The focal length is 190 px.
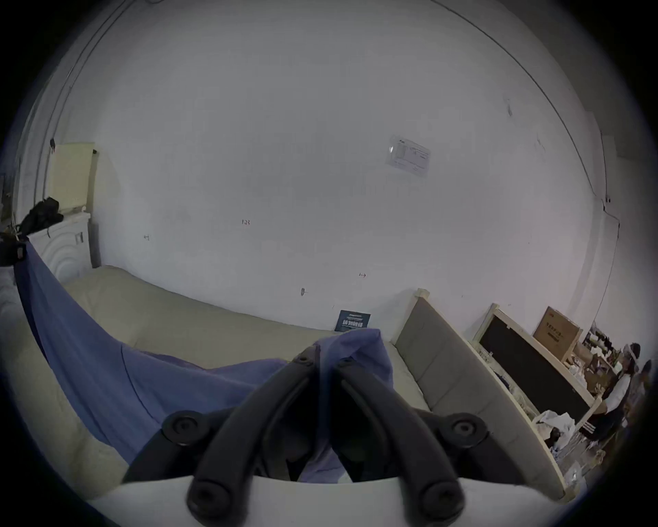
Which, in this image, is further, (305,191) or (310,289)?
(310,289)

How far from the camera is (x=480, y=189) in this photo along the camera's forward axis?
0.875 m

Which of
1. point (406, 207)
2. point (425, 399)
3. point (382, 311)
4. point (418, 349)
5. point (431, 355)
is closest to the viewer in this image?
point (425, 399)

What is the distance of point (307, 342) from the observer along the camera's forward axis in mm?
876

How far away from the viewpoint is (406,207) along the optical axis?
88.2 centimetres

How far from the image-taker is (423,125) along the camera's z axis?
0.749 m

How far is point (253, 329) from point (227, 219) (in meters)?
0.530

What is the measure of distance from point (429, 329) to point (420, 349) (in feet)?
0.337

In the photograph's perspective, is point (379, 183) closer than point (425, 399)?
No

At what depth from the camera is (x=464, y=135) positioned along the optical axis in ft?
2.515

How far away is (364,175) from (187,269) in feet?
3.315

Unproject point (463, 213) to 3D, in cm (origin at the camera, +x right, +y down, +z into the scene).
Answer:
(76.0, -28.5, 91.4)

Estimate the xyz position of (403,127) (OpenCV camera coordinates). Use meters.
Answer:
(0.361, -0.659, 0.752)

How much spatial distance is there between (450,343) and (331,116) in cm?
108.2

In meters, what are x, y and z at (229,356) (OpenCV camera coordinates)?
(-0.390, 0.360, 0.643)

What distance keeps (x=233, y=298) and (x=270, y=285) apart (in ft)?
0.724

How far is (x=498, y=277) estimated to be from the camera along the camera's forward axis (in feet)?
3.593

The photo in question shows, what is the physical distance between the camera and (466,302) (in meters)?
1.120

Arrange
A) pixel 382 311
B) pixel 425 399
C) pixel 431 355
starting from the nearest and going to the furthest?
pixel 425 399, pixel 431 355, pixel 382 311

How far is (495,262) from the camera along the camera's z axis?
1.049m

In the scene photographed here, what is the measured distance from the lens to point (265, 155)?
74.6 cm

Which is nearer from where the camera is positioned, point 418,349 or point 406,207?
point 418,349

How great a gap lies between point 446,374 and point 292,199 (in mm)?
960
